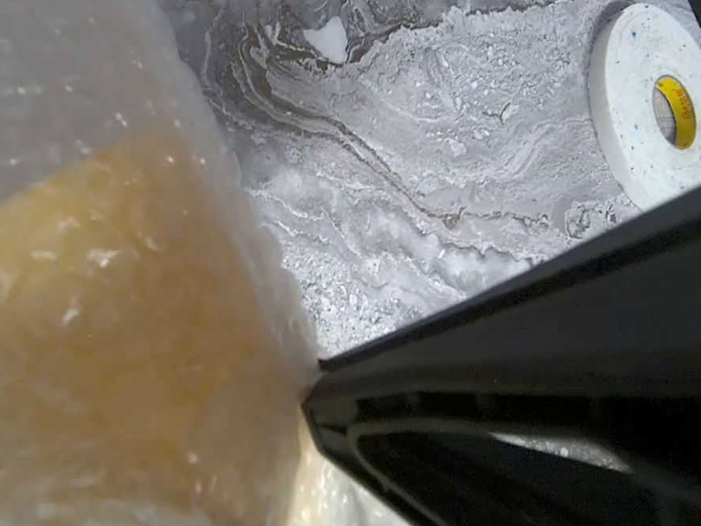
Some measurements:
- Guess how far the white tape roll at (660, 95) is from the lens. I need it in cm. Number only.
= 35.8
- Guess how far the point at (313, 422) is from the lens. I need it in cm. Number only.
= 11.2
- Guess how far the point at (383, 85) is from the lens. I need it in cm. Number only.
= 23.8
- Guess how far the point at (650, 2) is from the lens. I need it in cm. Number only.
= 37.8
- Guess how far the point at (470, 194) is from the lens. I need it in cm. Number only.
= 25.8
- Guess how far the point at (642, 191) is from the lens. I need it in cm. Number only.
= 32.5
